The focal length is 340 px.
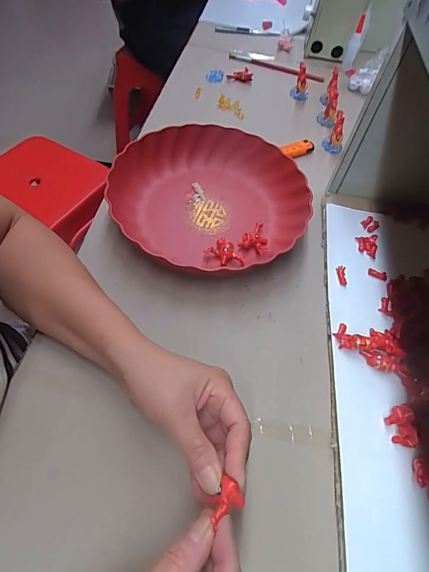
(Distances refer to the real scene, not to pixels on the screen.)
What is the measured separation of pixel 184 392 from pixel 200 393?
0.014 meters

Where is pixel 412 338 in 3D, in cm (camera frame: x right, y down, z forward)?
(20.4, 5.5, 35.0)

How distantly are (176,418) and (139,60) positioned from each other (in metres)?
1.498

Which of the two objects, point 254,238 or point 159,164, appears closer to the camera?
point 254,238

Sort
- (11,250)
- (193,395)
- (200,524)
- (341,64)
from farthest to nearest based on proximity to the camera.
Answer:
(341,64)
(11,250)
(193,395)
(200,524)

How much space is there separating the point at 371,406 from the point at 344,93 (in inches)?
25.90

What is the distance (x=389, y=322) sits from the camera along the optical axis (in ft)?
1.221

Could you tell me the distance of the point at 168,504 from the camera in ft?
0.932

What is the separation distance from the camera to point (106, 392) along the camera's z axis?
322 millimetres

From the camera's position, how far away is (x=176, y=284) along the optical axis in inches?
15.69

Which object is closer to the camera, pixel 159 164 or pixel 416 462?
pixel 416 462

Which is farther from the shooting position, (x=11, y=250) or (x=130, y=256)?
(x=130, y=256)

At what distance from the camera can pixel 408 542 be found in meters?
0.268

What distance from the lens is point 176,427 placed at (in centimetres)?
24.7

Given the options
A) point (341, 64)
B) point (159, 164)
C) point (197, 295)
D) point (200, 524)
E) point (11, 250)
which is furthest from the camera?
point (341, 64)

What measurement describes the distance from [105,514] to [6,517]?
0.080 meters

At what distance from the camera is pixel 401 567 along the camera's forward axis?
0.260 meters

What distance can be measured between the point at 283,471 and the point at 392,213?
0.360 metres

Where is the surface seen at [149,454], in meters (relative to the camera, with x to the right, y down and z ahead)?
(-0.058, 0.150, 0.301)

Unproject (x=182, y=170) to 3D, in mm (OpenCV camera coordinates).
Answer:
(-48, -171, 500)

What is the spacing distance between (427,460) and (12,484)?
1.171ft

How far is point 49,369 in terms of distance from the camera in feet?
1.082

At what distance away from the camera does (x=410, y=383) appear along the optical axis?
0.327m
